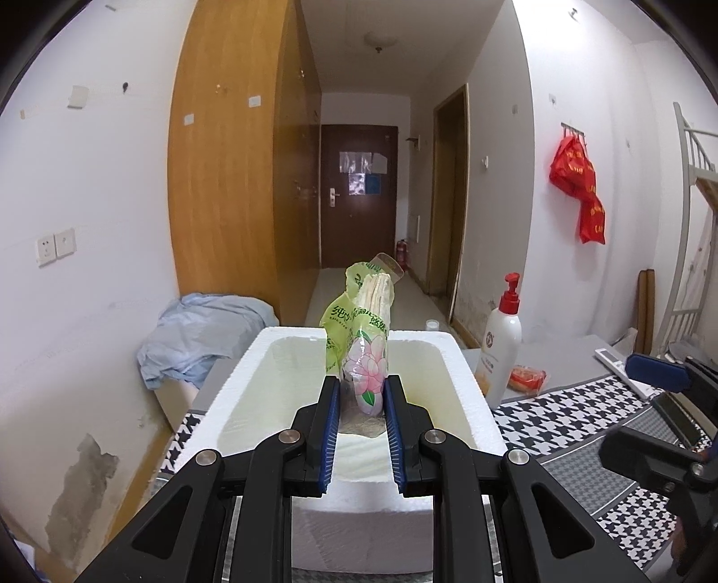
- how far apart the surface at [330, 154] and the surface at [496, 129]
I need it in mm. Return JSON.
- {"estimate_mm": 2527}
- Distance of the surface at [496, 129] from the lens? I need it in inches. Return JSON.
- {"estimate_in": 51.0}
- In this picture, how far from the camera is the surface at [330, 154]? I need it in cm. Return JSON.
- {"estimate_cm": 326.2}
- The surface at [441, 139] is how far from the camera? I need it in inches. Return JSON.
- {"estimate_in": 88.8}
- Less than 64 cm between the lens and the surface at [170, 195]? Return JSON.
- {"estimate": false}
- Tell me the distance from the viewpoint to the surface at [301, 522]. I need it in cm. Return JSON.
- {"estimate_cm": 9.8}
